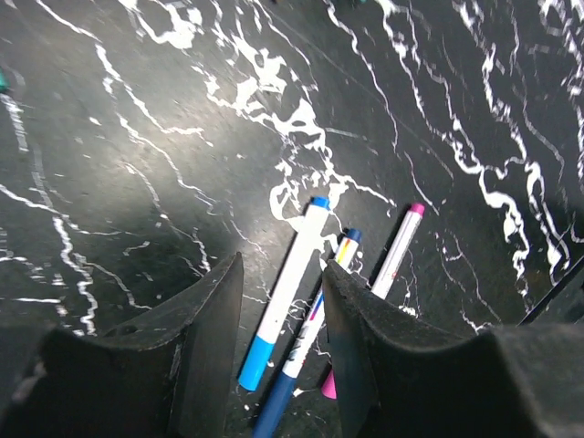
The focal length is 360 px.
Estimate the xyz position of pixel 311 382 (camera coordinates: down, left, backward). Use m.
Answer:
(0.106, -0.017, -0.234)

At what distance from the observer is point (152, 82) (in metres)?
0.189

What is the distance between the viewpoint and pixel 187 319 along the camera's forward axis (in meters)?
0.082

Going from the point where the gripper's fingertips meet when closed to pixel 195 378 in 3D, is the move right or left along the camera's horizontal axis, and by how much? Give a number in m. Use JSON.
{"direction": "left", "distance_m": 0.018}

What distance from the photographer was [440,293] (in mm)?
267

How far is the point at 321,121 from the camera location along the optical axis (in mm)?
225

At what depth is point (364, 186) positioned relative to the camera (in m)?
0.238

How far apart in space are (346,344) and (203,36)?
18.2cm

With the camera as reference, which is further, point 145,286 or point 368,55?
point 368,55

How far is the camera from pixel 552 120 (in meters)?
0.298

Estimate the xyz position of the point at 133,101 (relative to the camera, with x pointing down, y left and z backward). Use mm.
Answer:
(-63, 80, -187)

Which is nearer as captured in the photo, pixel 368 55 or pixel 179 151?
pixel 179 151

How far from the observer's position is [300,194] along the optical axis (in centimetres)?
22.3

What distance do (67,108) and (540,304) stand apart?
0.377 meters

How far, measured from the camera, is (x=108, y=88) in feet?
0.598

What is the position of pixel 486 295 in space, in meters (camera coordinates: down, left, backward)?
(0.059, -0.161, -0.283)

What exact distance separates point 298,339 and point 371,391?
16.6 cm

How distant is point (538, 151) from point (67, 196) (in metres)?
0.344

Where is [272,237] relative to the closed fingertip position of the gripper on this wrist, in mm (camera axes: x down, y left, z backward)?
(-9, 6, -69)

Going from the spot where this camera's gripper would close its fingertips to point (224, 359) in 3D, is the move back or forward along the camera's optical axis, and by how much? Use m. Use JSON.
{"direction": "back", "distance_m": 0.039}

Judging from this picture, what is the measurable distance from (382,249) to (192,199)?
0.132 metres

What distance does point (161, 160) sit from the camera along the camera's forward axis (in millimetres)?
193

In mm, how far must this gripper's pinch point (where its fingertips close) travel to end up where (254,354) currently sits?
87

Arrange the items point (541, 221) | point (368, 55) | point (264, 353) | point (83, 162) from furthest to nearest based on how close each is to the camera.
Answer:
point (541, 221)
point (368, 55)
point (264, 353)
point (83, 162)

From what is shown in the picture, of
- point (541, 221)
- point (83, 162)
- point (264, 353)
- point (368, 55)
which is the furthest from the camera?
point (541, 221)

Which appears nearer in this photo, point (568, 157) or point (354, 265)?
point (354, 265)

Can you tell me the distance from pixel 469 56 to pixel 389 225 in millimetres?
143
